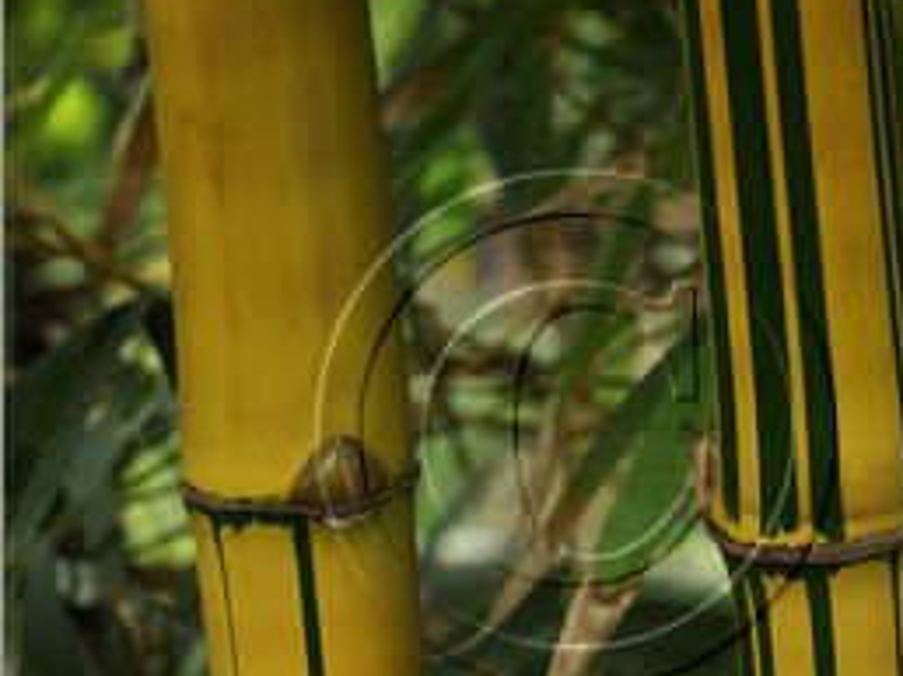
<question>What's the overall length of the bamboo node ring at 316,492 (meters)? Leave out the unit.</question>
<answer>0.08</answer>
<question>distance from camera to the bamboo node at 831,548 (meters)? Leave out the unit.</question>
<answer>1.32</answer>
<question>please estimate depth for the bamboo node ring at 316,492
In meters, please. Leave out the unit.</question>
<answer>1.36</answer>
